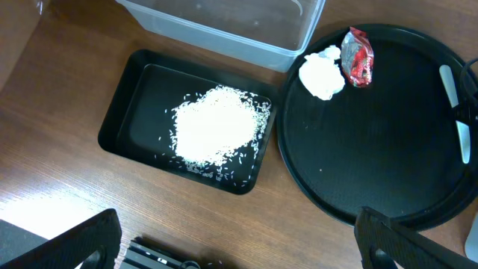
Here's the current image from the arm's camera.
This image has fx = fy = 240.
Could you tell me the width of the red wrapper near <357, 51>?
51 mm
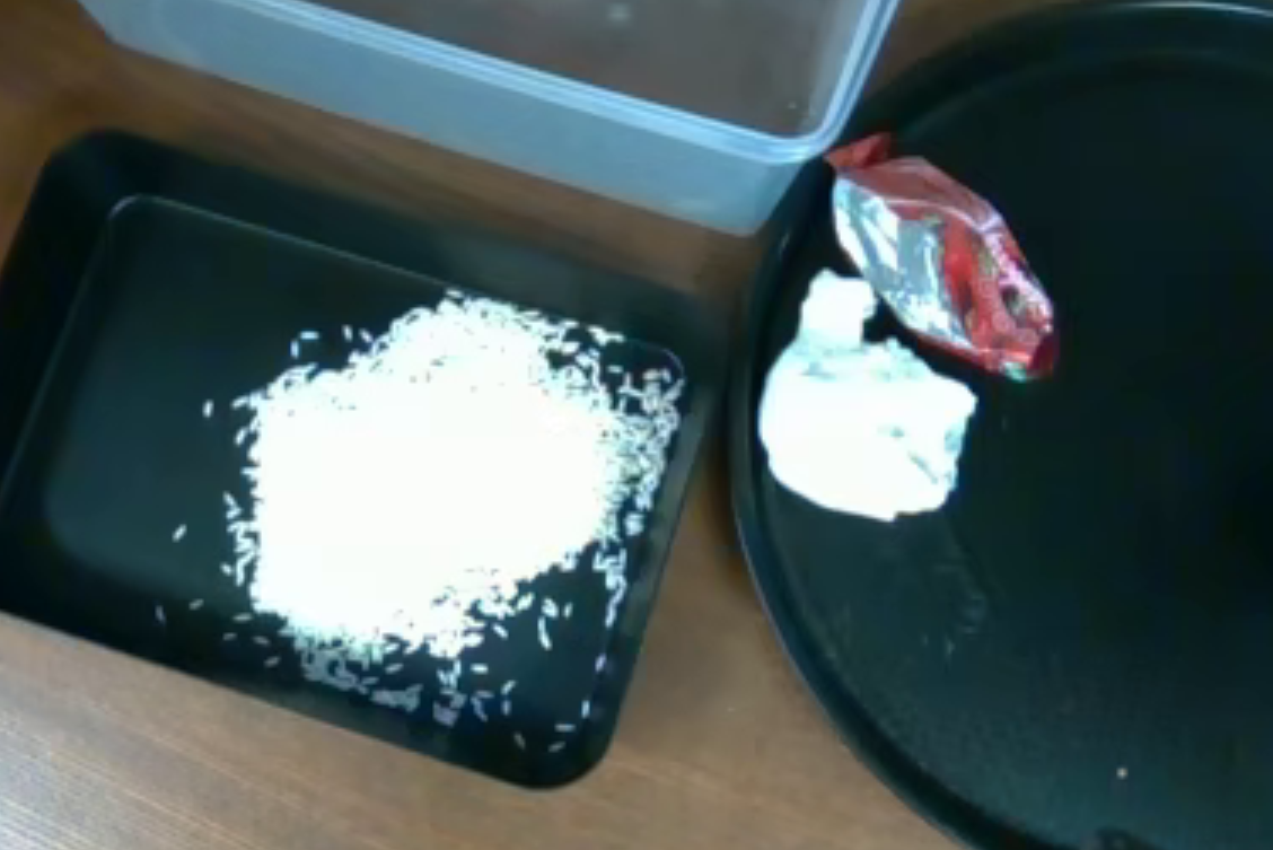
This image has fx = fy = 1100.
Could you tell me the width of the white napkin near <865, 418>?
75 mm
